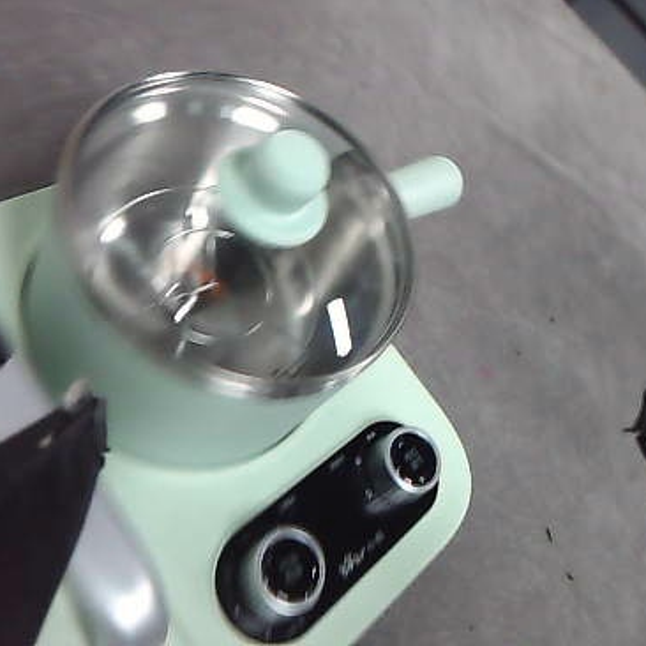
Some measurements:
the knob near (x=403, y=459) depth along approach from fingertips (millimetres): 223
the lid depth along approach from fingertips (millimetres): 195
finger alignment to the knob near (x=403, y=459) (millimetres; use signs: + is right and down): +13, +176
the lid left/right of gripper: left
